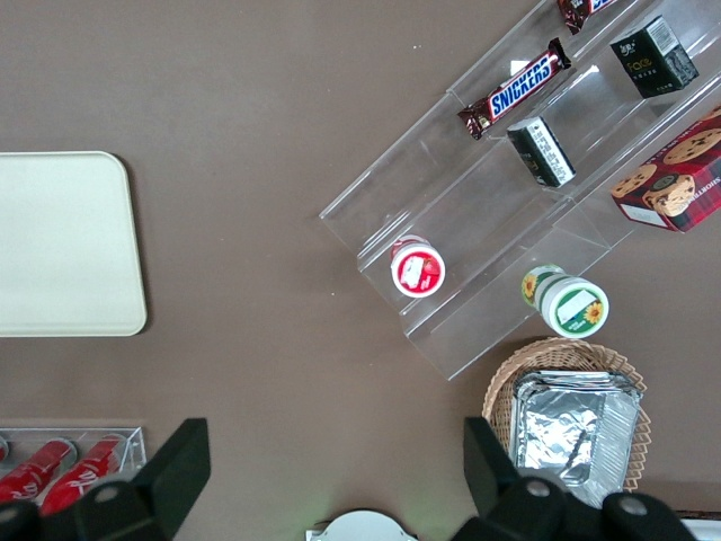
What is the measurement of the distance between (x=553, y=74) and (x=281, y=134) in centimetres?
32.1

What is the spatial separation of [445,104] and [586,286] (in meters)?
0.29

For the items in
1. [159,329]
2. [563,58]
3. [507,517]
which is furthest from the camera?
[159,329]

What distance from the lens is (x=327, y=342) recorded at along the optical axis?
635mm

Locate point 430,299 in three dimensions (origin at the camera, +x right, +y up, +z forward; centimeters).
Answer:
(8.4, -4.2, 59.0)

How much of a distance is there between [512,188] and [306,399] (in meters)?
0.41

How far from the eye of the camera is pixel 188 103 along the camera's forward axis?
0.56 m

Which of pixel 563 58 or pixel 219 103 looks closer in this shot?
pixel 563 58

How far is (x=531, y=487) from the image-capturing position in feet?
0.33

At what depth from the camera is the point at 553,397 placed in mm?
566

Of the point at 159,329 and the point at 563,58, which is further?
the point at 159,329

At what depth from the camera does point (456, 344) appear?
1.886 ft

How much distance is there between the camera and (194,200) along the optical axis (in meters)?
0.59

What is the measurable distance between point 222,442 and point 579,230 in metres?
0.59

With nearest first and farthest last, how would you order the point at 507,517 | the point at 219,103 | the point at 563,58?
1. the point at 507,517
2. the point at 563,58
3. the point at 219,103

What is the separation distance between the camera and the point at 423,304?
583 millimetres

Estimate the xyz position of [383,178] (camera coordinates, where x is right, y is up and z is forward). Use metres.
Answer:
(0.021, 0.114, 0.575)

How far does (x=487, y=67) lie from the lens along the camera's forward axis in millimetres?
535

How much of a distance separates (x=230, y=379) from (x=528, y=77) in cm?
54.9

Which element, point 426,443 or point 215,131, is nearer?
point 215,131

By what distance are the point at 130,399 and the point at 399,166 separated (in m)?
0.52

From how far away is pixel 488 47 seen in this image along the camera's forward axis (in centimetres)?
53.5

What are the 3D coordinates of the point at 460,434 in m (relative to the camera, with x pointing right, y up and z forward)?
(0.144, -0.260, 0.696)
